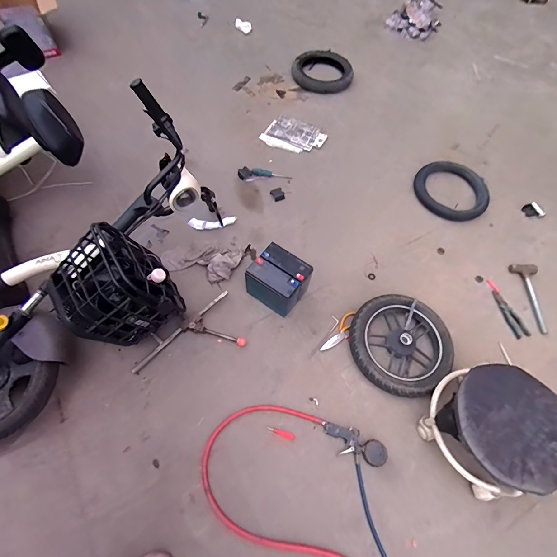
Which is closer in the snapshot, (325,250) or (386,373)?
(386,373)

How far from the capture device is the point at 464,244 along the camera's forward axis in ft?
4.544

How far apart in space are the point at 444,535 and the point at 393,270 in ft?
2.744

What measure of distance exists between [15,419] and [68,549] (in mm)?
361

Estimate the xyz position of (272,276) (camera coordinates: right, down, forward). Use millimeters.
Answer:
(-20, -8, 1088)

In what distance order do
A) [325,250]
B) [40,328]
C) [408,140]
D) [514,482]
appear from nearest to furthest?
[514,482] < [40,328] < [325,250] < [408,140]

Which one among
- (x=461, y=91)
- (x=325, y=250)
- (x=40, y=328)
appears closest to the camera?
(x=40, y=328)

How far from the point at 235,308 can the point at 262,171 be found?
68.4cm

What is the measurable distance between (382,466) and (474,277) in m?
0.811

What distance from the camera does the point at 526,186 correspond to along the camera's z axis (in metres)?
1.573

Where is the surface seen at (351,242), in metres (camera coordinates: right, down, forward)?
(0.299, -0.149, 1.349)

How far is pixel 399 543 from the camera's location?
35.10 inches

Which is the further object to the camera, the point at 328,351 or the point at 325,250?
the point at 325,250

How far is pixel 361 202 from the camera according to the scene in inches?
56.16

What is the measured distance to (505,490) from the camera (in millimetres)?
872

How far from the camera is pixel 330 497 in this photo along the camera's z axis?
0.928 metres

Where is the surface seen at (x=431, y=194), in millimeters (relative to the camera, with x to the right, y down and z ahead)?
(677, -372, 1461)

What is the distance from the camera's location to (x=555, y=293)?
128.9 centimetres

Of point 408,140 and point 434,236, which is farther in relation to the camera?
point 408,140

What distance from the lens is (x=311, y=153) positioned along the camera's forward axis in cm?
158.9

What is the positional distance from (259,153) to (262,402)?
1155 millimetres

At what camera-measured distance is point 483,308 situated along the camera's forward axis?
4.102ft

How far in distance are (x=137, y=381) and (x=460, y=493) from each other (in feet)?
3.306
